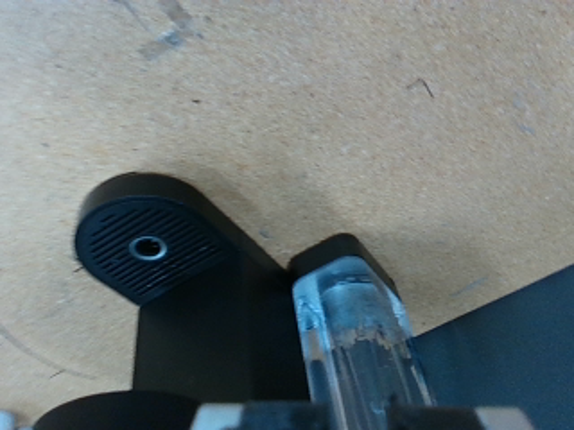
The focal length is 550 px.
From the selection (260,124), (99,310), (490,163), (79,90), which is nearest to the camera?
(79,90)

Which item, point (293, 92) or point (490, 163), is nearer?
point (293, 92)

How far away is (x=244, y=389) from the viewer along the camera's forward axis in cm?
38.5

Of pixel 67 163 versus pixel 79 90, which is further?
pixel 67 163

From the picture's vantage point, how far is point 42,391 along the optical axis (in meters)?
0.636

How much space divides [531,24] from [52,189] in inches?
15.25

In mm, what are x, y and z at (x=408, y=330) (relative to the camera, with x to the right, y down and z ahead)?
(107, 112, 527)

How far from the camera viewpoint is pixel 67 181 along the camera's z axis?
1.448 ft

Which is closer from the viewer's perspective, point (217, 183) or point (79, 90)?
point (79, 90)

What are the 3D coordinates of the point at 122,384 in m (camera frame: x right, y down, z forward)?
(-0.203, 0.200, 0.646)

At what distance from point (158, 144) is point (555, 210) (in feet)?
1.238

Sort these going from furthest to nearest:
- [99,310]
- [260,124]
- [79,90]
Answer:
[99,310] → [260,124] → [79,90]

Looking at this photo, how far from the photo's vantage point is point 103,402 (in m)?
0.298

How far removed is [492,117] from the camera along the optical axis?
0.452 metres

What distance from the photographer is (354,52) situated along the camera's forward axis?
397 millimetres

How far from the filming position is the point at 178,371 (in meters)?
0.430

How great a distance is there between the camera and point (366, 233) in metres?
0.526

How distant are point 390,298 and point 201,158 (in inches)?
8.86

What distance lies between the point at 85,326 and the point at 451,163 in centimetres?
39.6

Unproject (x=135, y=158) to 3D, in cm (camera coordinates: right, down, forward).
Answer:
(-12.7, -4.4, 43.5)

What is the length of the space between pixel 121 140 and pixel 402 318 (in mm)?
305

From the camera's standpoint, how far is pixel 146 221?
441 millimetres

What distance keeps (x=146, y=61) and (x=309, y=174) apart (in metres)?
0.161
